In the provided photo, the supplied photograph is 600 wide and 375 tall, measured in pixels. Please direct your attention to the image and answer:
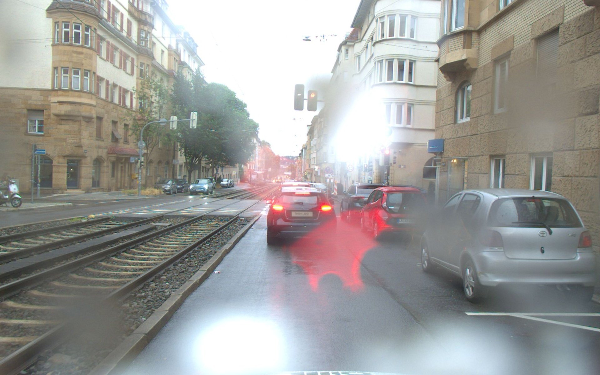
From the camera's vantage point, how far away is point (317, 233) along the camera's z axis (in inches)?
486

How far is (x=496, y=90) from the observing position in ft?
57.5

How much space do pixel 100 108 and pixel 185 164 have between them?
35733 mm

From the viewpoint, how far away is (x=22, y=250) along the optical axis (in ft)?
37.0

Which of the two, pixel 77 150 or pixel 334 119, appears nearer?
pixel 77 150

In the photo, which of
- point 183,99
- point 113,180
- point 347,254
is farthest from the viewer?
point 183,99

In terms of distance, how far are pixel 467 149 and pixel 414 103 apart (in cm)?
1987

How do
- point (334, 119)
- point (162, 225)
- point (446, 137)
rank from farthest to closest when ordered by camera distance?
point (334, 119) → point (446, 137) → point (162, 225)

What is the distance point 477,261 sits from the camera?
6725mm

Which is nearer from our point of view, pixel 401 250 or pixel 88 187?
pixel 401 250

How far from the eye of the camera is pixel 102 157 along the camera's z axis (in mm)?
42937

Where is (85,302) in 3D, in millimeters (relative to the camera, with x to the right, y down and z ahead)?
(-2942, 1516, 6774)

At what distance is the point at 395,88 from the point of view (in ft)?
127

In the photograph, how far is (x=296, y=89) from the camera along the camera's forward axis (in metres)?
26.7

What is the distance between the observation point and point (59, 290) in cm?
730

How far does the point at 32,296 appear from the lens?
22.8 ft

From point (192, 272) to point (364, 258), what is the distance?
148 inches

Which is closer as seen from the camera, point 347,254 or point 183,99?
point 347,254

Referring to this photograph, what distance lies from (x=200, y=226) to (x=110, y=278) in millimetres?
9957

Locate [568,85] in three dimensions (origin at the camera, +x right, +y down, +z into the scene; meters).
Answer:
(6.68, -2.40, 12.81)

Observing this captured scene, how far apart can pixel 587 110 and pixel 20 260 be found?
12.4 meters

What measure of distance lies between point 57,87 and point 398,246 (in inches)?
1329

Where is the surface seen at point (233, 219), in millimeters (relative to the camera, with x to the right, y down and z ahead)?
(-3023, 1404, 21434)
